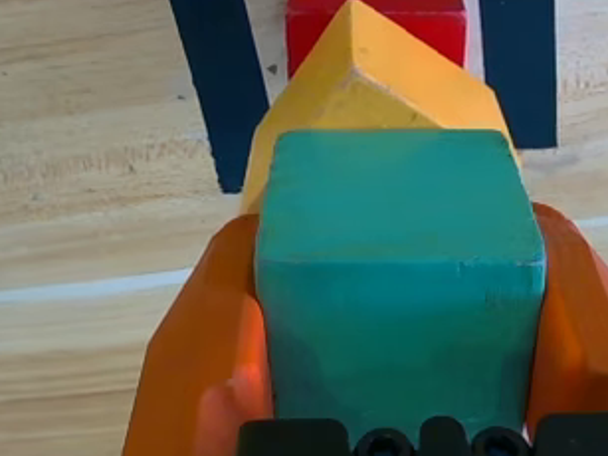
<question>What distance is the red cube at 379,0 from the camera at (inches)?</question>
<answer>6.8 in</answer>
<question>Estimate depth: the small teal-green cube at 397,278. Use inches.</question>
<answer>4.3 in</answer>
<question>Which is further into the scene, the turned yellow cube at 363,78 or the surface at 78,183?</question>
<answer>the surface at 78,183</answer>
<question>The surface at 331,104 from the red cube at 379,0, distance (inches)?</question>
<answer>1.9 in</answer>
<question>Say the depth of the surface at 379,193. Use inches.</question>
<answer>4.7 in</answer>
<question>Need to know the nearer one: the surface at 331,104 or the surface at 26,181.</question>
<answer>the surface at 331,104</answer>
